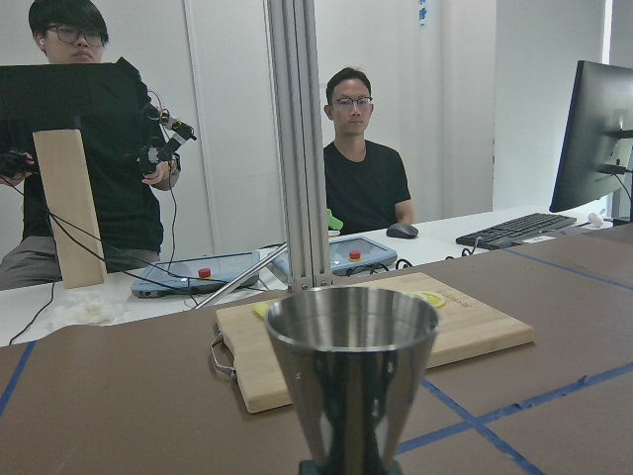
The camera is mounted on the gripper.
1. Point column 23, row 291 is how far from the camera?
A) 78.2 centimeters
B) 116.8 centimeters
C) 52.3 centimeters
B) 116.8 centimeters
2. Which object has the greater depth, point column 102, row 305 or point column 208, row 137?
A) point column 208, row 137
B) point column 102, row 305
A) point column 208, row 137
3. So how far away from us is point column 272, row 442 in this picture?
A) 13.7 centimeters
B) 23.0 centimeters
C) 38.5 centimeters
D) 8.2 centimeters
C) 38.5 centimeters
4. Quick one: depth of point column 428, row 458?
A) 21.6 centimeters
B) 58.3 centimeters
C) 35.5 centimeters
C) 35.5 centimeters
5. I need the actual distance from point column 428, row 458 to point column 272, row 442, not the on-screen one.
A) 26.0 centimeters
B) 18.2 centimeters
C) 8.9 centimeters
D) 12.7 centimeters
D) 12.7 centimeters
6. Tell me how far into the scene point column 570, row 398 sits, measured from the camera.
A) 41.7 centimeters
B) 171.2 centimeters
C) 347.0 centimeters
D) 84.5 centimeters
A) 41.7 centimeters
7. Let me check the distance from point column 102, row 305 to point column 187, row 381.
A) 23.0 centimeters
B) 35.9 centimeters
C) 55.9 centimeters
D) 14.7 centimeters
C) 55.9 centimeters
